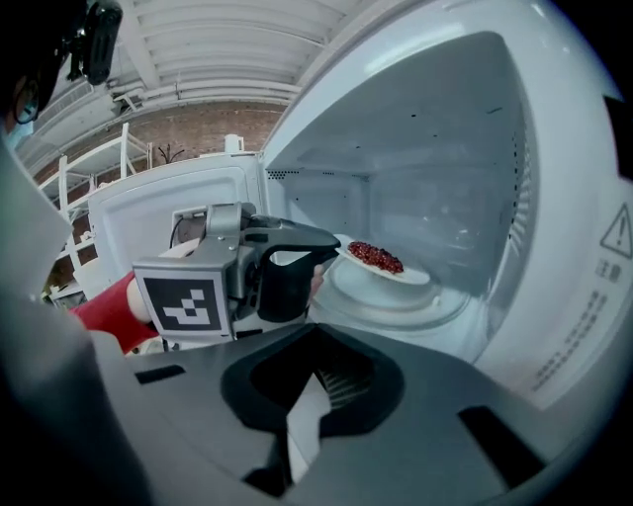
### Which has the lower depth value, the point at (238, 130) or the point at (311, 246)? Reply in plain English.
Between the point at (238, 130) and the point at (311, 246), the lens is nearest to the point at (311, 246).

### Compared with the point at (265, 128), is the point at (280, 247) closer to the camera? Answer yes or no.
yes

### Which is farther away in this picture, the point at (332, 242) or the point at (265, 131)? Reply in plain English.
Comparing how far the point at (332, 242) and the point at (265, 131) are from the camera, the farther is the point at (265, 131).

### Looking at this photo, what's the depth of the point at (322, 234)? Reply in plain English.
The point at (322, 234) sits 0.169 meters from the camera.

